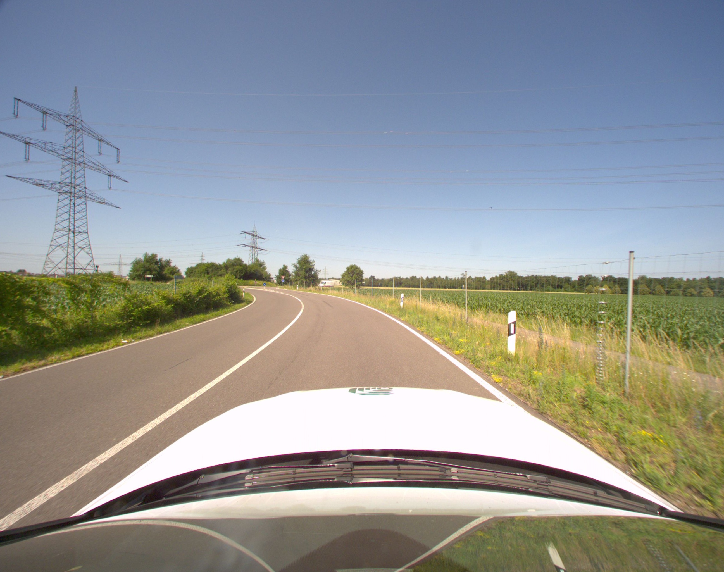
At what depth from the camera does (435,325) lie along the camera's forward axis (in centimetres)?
892

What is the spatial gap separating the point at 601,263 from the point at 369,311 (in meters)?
11.7

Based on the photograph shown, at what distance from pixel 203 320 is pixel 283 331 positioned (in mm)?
6165

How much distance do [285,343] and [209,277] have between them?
69.6m

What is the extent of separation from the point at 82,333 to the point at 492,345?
11609 millimetres

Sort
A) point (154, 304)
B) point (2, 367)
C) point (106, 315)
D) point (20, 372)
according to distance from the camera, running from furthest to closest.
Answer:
point (154, 304)
point (106, 315)
point (2, 367)
point (20, 372)

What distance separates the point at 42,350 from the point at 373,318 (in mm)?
10184

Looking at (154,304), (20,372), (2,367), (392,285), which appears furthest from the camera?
(392,285)

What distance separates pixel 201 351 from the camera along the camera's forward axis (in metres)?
6.76

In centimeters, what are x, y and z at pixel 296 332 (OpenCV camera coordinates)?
(-238, 159, 916)

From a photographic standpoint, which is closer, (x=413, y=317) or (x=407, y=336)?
(x=407, y=336)

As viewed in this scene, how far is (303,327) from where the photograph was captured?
10.1m

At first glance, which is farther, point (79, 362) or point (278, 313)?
point (278, 313)

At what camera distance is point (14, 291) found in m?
6.62

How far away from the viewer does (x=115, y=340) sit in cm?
824

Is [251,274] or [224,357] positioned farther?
[251,274]

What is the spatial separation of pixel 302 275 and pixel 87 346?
61.8 m

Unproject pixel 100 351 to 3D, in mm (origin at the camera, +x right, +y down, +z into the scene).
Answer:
(-7069, 1762, 7190)

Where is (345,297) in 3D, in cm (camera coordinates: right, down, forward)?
(-229, 137, 2827)

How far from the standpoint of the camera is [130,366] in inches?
220

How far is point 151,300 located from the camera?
11687 millimetres

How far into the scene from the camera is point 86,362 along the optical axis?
6.06 m

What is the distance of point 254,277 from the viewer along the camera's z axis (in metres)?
75.5
